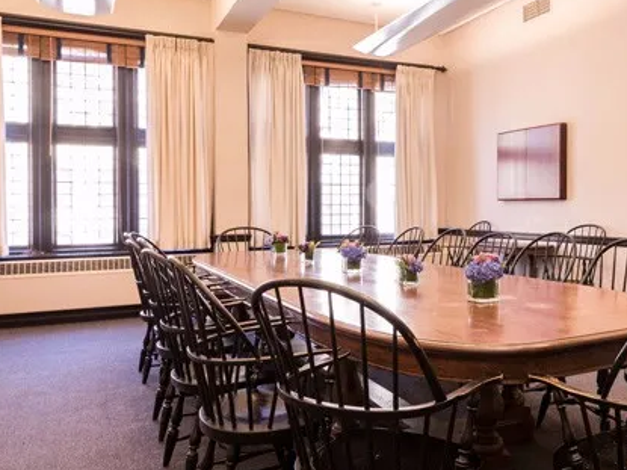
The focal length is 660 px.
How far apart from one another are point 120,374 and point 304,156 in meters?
3.28

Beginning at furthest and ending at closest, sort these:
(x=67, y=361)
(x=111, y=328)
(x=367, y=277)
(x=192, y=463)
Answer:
(x=111, y=328)
(x=67, y=361)
(x=367, y=277)
(x=192, y=463)

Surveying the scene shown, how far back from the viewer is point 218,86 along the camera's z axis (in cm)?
705

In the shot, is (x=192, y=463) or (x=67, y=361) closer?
(x=192, y=463)

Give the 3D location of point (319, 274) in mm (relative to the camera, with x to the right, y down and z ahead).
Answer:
(58, 206, 3531)

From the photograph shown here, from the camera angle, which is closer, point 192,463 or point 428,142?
point 192,463

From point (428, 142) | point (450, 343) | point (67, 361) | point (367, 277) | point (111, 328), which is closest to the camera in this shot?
point (450, 343)

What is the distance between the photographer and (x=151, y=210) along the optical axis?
6.87 metres

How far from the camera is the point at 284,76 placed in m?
7.13

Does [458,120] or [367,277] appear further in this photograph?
[458,120]

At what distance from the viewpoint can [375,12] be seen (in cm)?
706

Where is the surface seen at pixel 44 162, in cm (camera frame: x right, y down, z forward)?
(-233, -65, 681)

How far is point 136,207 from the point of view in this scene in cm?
702

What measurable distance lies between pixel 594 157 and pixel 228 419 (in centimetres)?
425

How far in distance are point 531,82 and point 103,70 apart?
13.4 ft

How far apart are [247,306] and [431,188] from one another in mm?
4718

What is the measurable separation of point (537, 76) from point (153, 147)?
3726 millimetres

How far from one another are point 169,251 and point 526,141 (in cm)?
356

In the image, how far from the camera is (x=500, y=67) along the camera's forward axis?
22.0 feet

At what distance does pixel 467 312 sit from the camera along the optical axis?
219 centimetres

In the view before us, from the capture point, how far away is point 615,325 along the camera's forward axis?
1.81 meters

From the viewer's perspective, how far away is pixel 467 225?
7436 millimetres

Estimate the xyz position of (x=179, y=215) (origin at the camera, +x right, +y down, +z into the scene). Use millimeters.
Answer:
(-1208, -184, 6884)
